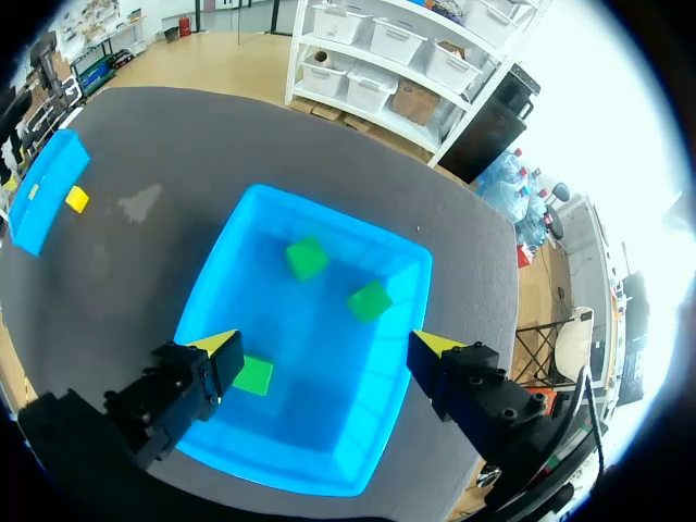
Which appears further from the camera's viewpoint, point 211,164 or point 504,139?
point 504,139

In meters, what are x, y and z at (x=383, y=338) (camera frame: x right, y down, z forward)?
(0.046, 0.079, 0.201)

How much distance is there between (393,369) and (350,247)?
114 mm

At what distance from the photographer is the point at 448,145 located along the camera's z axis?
3.926ft

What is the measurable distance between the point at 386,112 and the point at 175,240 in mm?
1512

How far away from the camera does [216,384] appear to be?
7.4cm

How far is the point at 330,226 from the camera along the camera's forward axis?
0.190m

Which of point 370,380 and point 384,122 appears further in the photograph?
point 384,122

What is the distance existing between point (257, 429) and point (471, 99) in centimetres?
150.2

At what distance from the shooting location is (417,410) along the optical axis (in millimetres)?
202

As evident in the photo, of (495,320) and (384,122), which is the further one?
(384,122)

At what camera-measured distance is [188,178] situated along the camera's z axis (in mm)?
247

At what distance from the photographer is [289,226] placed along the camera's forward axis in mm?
209

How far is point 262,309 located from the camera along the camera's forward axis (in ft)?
0.685

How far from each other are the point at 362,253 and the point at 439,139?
1517mm

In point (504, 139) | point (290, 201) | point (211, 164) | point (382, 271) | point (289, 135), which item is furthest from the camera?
point (504, 139)

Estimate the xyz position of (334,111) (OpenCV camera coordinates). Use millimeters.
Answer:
(2, -956, 1330)

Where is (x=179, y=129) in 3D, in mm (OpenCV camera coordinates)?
(-252, -203, 272)

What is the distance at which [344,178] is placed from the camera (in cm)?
29.0

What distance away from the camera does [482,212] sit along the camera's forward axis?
0.333 meters

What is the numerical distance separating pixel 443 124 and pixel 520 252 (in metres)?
1.003

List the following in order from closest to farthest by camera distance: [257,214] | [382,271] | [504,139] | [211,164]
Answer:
[257,214] → [382,271] → [211,164] → [504,139]

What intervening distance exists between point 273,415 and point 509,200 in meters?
1.438
